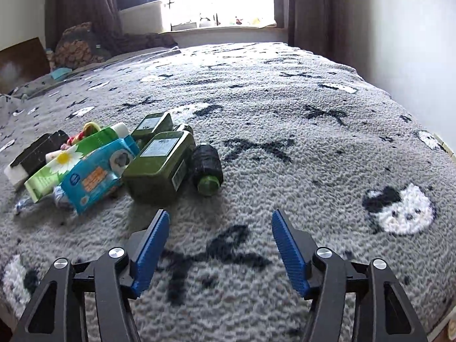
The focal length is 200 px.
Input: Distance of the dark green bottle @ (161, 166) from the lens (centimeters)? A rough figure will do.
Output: Its depth is about 16 cm.
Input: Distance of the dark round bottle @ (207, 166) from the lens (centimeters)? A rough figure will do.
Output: Its depth is about 17 cm.
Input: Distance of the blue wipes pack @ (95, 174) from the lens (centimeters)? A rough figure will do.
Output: Its depth is about 18 cm.
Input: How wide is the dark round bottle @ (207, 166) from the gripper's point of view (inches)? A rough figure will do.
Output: Somewhere near 1 in.
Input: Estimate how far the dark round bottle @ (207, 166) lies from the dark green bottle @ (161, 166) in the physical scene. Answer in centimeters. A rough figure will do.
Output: roughly 4 cm
